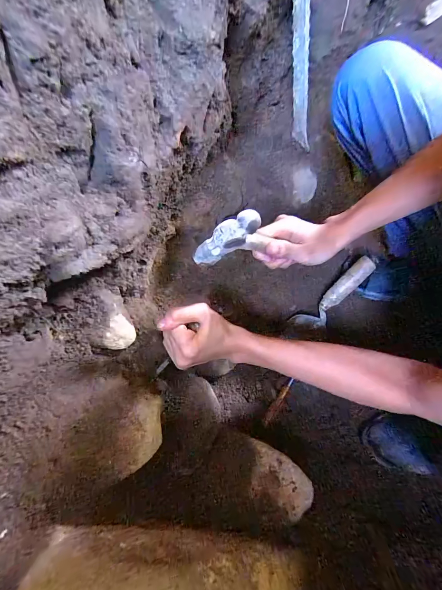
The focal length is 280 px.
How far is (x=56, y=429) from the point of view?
33.3cm

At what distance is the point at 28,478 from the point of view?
31.7cm

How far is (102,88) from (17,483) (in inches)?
16.48

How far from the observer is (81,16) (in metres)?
0.222

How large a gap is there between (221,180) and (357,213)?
0.857 ft

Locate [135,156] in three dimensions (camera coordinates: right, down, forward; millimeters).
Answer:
(-92, -150, 305)

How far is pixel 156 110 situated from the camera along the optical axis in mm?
327

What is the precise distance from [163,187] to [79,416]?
316 mm

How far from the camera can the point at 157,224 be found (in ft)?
1.503

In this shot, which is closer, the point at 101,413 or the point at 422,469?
the point at 101,413

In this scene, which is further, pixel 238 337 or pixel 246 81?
pixel 246 81

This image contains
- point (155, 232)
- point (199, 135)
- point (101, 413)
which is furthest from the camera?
point (155, 232)

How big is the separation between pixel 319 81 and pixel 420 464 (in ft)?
2.540

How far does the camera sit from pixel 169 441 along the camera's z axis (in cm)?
46.0

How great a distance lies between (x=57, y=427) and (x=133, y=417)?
0.280 ft

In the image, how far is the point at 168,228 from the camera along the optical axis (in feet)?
1.567

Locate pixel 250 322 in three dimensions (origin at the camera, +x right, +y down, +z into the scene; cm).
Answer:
(6.1, 5.8, 58.8)

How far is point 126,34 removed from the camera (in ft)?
0.899

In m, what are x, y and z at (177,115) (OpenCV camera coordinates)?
(-0.054, -0.222, 0.350)

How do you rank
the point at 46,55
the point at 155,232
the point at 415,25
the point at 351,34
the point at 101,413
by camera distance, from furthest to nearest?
the point at 415,25, the point at 351,34, the point at 155,232, the point at 101,413, the point at 46,55

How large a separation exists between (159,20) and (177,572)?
1.776 feet

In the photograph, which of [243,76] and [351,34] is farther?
[351,34]

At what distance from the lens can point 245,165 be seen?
1.864 feet
